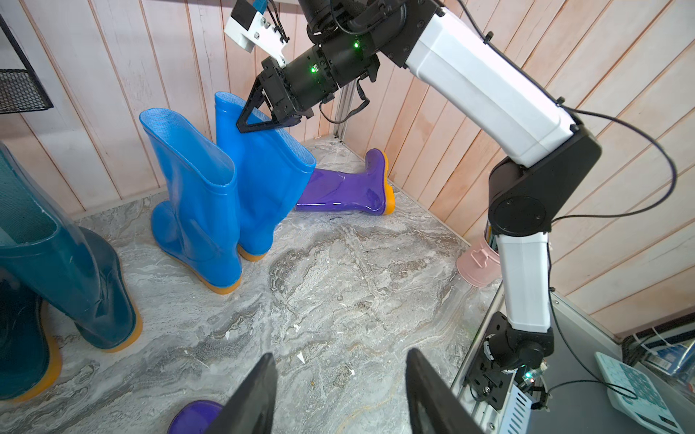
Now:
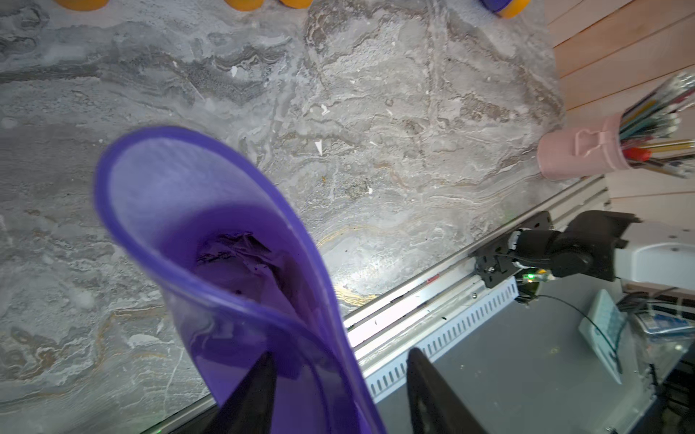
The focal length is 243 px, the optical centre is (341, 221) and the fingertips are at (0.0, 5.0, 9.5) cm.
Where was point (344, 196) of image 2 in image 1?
[333, 389]
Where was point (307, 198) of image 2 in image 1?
[304, 407]
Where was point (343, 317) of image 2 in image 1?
out of view
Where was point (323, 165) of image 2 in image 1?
[308, 370]
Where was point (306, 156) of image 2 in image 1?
[293, 371]
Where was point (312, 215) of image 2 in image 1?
[313, 421]
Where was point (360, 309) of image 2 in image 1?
out of view
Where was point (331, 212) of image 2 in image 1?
[328, 410]
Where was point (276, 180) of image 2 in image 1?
[275, 404]
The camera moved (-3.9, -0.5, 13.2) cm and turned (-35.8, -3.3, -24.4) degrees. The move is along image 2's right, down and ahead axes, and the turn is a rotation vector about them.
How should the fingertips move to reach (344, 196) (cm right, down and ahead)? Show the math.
In image 1: (333, 389)
Lens distortion: small, but non-square pixels can throw off triangulation
Estimated depth ~ 34.4 cm
Right of the camera = (x - centre x) * depth / focal length = (344 - 341) * 34.4 / 243 = 0.4 cm
Down from the camera = (y - centre y) * depth / focal length = (196 - 221) * 34.4 / 243 = -3.5 cm
Offset = (right, down, depth) - fingertips = (0.4, -3.5, 34.4) - (0.0, 5.0, 9.5) = (0.4, -8.5, 24.9) cm
Is that point where the fingertips would close? no
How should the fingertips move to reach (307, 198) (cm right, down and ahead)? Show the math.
In image 1: (304, 407)
Lens distortion: small, but non-square pixels can throw off triangulation
Estimated depth ~ 32.6 cm
Right of the camera = (x - centre x) * depth / focal length = (307 - 341) * 32.6 / 243 = -4.6 cm
Down from the camera = (y - centre y) * depth / focal length = (198 - 221) * 32.6 / 243 = -3.1 cm
Offset = (right, down, depth) - fingertips = (-4.6, -3.1, 32.6) - (0.0, 5.0, 9.5) = (-4.6, -8.1, 23.1) cm
Is that point where the fingertips would close? no
